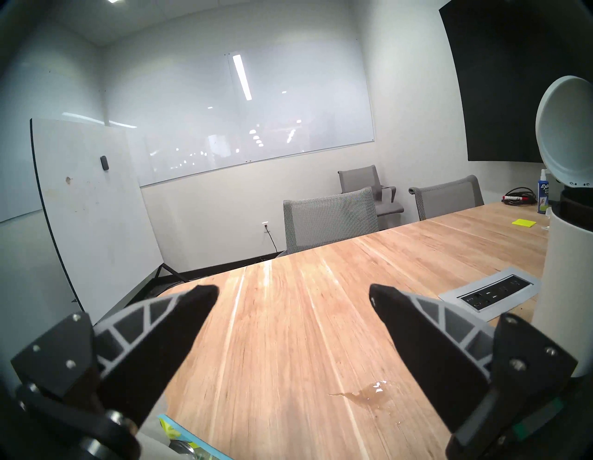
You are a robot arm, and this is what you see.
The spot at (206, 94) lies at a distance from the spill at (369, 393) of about 9.3 feet.
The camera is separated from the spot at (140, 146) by 7.6 feet.
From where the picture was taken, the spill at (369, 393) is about 1.0 feet away.
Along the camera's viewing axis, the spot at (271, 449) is 0.8 feet out.
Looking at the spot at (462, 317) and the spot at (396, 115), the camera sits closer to the spot at (462, 317).
